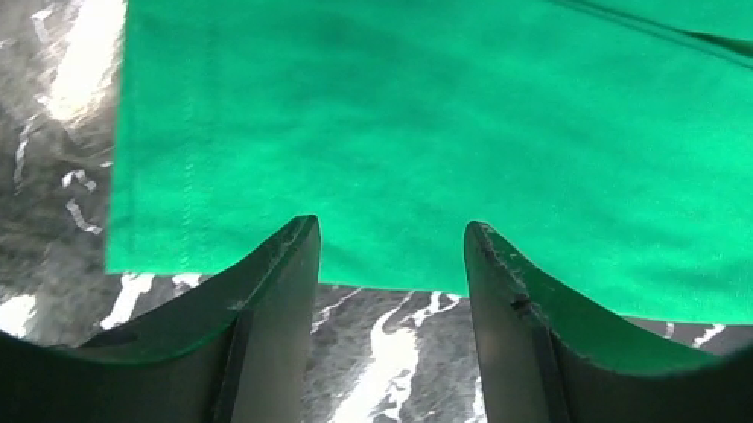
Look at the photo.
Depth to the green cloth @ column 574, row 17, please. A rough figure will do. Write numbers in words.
one hundred sixty-nine millimetres
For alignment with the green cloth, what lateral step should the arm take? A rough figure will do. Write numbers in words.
right: fifty-one millimetres
